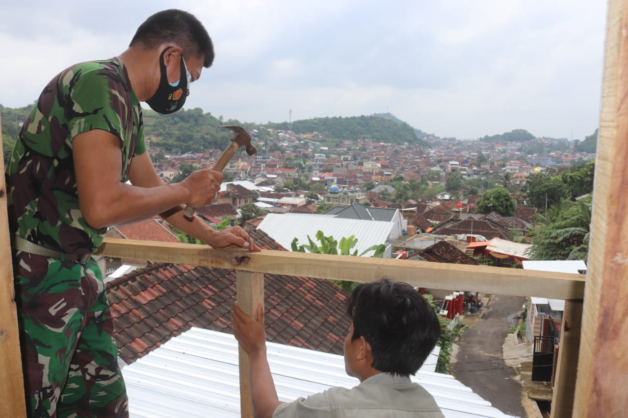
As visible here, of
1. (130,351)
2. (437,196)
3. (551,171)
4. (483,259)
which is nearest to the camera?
(130,351)

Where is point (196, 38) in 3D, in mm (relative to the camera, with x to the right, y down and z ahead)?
(-336, -488, 1391)

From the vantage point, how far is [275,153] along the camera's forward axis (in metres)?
75.3

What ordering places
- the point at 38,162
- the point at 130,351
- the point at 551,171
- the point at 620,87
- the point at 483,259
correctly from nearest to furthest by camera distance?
the point at 620,87
the point at 38,162
the point at 130,351
the point at 483,259
the point at 551,171

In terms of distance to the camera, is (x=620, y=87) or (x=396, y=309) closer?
(x=620, y=87)

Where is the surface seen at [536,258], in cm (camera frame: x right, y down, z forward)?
(823, 186, 1805)

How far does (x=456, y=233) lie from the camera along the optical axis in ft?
105

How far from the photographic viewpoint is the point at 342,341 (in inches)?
209

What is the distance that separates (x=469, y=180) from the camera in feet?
242

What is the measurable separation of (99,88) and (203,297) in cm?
423

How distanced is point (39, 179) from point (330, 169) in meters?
78.2

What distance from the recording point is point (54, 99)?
1149 mm

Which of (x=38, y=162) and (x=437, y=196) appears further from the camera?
(x=437, y=196)

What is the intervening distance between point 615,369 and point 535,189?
133ft

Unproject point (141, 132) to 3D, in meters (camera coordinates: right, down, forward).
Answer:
(-0.52, -0.23, 1.47)

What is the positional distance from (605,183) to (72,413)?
4.63ft

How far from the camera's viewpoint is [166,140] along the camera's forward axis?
32.8m

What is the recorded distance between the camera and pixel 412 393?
1.16m

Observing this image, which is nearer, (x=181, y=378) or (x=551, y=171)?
(x=181, y=378)

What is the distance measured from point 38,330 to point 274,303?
14.7 feet

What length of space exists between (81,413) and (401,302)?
94 centimetres

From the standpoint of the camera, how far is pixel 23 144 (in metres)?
1.19

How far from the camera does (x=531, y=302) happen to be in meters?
14.3
